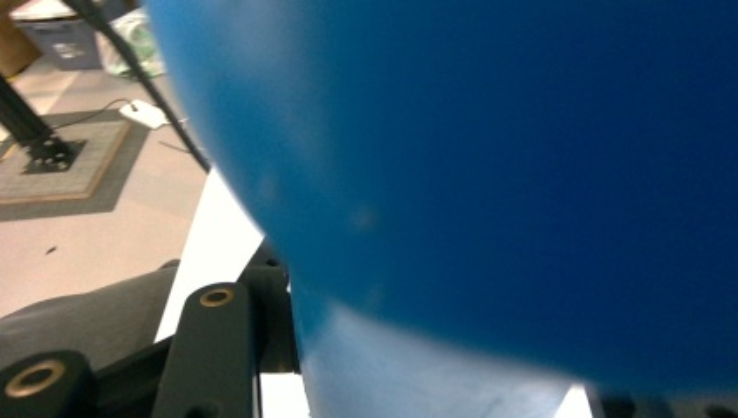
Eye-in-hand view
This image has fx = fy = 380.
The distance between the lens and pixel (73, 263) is 124cm.
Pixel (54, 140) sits 150cm from the camera.
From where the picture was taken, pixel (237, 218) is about 35cm away.
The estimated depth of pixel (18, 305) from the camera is 115cm.
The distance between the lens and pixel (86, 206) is 141cm.
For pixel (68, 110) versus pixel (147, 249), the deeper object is pixel (68, 110).
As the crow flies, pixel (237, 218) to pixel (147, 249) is 110cm.
